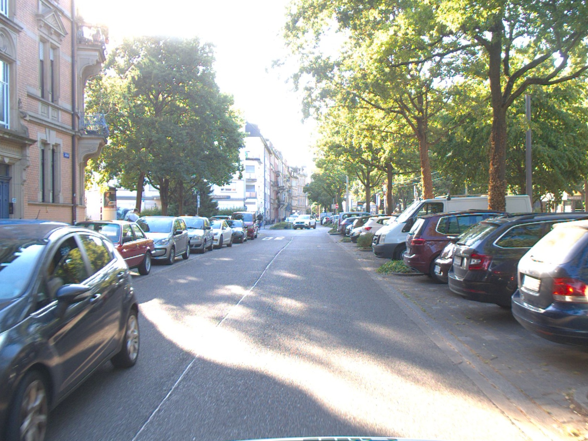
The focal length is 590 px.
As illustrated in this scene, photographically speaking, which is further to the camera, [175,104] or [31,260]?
[175,104]

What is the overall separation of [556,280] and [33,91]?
799 inches

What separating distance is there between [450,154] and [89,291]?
36.7m

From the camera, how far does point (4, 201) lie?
64.1 ft

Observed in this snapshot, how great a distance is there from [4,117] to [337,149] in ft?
63.6

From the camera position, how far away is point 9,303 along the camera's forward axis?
3987mm

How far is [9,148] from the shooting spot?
19.4m

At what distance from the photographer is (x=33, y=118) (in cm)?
2113

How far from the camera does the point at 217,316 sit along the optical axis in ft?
29.5

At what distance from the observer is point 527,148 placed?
28.2 meters

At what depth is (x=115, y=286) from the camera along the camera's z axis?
5578 millimetres

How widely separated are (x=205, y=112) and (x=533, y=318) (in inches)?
1390

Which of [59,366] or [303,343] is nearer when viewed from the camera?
[59,366]

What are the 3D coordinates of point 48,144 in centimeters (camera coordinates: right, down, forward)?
(-927, -273, 2280)

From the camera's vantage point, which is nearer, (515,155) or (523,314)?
(523,314)

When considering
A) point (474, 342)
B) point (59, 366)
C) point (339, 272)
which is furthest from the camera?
point (339, 272)

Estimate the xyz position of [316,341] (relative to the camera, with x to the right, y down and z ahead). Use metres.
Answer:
(0.28, 1.43, 7.35)

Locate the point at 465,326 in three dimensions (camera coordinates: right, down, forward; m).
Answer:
(2.42, 1.42, 8.26)

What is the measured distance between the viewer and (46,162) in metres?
22.8

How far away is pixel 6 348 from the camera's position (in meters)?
3.68

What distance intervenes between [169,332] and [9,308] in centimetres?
410

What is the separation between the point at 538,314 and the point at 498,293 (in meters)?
2.31

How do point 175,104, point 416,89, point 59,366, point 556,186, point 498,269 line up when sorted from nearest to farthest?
point 59,366, point 498,269, point 416,89, point 556,186, point 175,104
